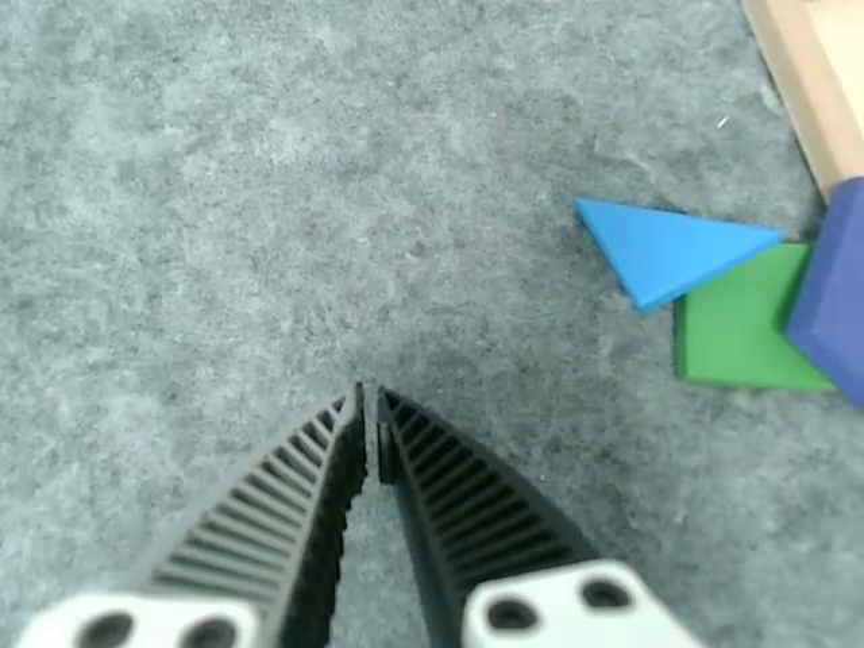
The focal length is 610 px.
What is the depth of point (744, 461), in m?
0.139
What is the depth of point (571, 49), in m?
0.162
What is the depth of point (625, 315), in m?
0.146
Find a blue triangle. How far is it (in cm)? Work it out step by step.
Position in the image: (667, 250)
Endpoints: (666, 302), (681, 213)
Apparent size = sqrt((681 - 666)**2 + (302 - 213)**2) = 90 px
Actual size ~ 2.0 cm
Distance from the camera = focal length * actual size / apparent size = 610 * 2.0 / 90 = 13.6 cm
